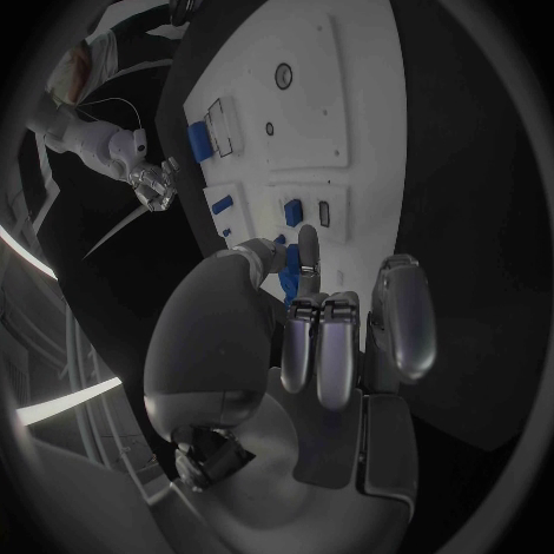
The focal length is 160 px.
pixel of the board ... x=305, y=100
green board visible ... false
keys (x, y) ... not in the image
